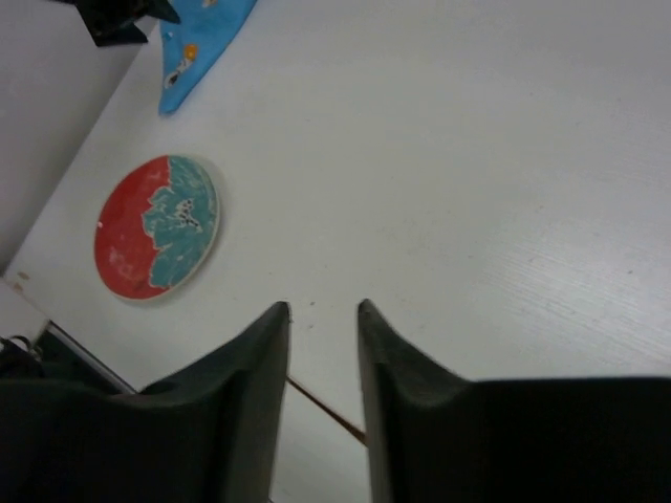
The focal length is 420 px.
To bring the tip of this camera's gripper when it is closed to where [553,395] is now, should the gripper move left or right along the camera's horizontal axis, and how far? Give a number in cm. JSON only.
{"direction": "right", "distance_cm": 2.2}

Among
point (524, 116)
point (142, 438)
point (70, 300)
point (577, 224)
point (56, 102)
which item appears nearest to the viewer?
point (142, 438)

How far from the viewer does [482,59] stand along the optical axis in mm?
499

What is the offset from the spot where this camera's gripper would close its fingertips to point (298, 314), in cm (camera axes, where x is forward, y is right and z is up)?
(33.9, -4.1, -5.2)

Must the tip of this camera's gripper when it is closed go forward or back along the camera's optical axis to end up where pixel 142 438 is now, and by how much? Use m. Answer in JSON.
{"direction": "back", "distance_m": 0.105}

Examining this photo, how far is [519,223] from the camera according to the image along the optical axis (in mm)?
432

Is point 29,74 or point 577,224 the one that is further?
point 29,74

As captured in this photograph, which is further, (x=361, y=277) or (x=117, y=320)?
(x=117, y=320)

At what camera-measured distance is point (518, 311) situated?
409 millimetres

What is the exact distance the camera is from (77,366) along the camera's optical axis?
0.57 metres

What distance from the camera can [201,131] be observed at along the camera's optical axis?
0.62m

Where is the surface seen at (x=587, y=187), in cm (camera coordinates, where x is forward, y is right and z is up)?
(41.9, 25.5, 6.9)

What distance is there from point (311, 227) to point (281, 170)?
3.89 inches

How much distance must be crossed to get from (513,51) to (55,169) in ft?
2.48

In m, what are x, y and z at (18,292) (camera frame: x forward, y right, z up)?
(0.661, -0.515, -0.062)

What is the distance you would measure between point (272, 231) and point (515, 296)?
29.6 centimetres

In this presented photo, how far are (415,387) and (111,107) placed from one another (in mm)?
803

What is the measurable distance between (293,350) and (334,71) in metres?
0.38

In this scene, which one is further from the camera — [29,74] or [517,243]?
[29,74]

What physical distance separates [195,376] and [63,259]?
0.70 meters

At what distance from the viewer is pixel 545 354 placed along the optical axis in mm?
391

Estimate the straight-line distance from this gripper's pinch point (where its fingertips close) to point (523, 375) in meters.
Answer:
0.32

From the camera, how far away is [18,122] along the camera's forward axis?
655mm

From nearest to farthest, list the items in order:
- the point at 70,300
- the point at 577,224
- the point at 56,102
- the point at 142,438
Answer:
the point at 142,438 < the point at 577,224 < the point at 70,300 < the point at 56,102

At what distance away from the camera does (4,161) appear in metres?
0.66

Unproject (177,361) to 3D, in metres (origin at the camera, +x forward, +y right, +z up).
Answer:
(0.526, -0.204, -0.136)

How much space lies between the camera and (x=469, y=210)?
45.3 centimetres
